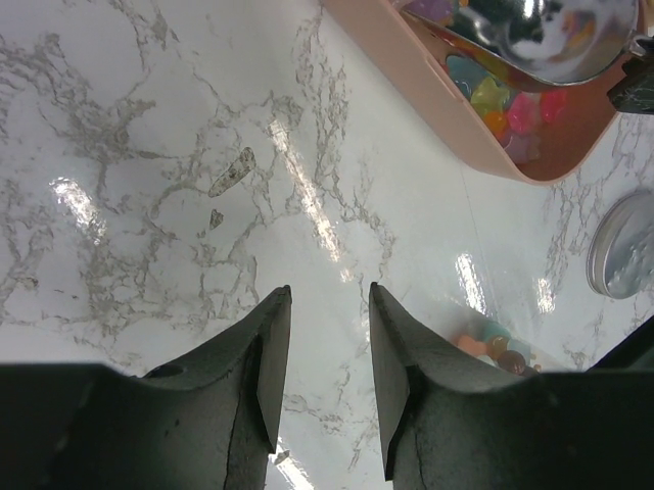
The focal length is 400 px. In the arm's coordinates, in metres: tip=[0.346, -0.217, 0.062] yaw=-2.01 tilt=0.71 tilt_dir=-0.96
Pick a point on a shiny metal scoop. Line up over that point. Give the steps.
Shiny metal scoop: at (542, 45)
Spot straight below the gripper: (286, 257)
Gap right in the image ≈ 0.098 m
Gap up in the image ≈ 0.093 m
Image right, in the arm's axes = (cos(yaw), sin(yaw)) = (cos(-2.01), sin(-2.01)) = (-0.425, -0.905)
Image up, in the arm's axes = (-sin(yaw), cos(yaw)) = (0.905, -0.425)
Move = gap right × image right + gap up × image up = 0.098 × (-0.425, -0.905) + 0.093 × (0.905, -0.425) = (0.043, -0.128) m
Goal = tip + move = (0.346, -0.217) + (0.043, -0.128) = (0.389, -0.345) m
Distance to move = √(0.043² + (-0.128)²) = 0.135 m
Already lined up (within 0.02 m)? 0.135 ≥ 0.02, so no
